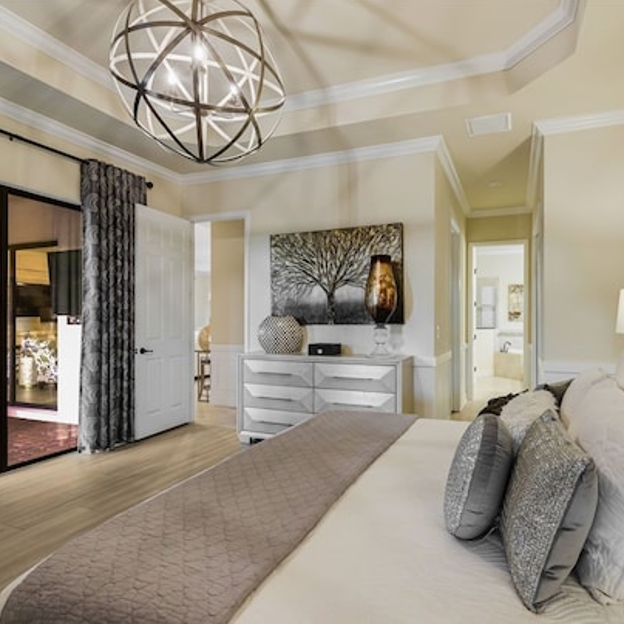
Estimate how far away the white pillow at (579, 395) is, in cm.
159.2
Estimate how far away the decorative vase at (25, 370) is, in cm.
431.6
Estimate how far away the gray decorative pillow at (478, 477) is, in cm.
109.9
